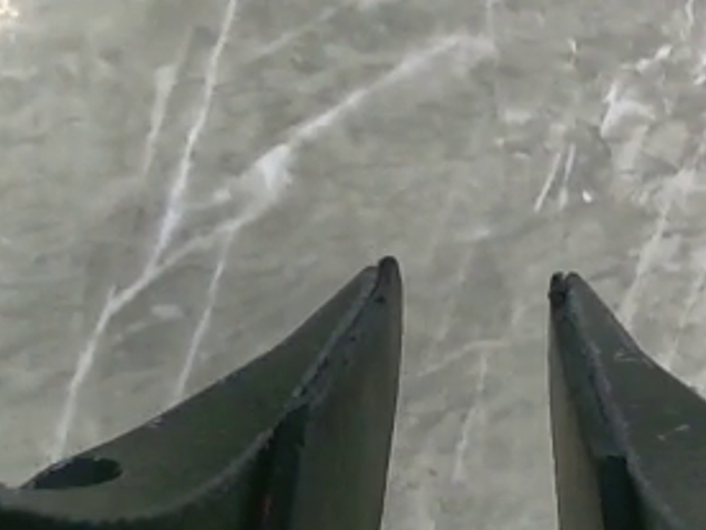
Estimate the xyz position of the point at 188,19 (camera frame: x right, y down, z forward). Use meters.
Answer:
(-0.051, -0.078, 0.321)

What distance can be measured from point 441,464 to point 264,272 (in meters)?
0.097

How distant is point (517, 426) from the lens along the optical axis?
377mm

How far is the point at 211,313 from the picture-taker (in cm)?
33.6

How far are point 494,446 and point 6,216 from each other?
0.185m

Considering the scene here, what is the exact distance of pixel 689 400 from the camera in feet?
0.310

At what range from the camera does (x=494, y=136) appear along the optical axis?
14.11 inches

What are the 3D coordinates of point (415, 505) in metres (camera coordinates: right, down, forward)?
(0.023, 0.085, 0.368)

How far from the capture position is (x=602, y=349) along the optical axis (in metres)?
0.111

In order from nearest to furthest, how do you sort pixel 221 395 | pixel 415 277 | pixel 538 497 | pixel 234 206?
1. pixel 221 395
2. pixel 234 206
3. pixel 415 277
4. pixel 538 497

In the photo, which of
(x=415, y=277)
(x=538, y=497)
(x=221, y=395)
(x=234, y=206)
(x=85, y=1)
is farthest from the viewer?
(x=538, y=497)

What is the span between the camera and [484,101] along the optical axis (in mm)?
356

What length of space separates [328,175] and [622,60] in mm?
124

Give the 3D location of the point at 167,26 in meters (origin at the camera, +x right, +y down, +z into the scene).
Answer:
(-0.057, -0.075, 0.319)

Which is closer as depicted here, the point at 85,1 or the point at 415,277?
the point at 85,1

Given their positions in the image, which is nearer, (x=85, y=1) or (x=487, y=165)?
(x=85, y=1)

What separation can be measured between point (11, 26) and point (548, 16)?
0.180 m

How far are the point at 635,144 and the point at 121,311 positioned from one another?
197 mm

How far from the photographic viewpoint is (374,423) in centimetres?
12.8

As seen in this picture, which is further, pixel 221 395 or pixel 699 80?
pixel 699 80

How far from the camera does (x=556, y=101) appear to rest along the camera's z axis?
36.5 centimetres

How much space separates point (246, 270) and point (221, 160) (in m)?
0.037

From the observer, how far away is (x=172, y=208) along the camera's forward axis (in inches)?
12.89
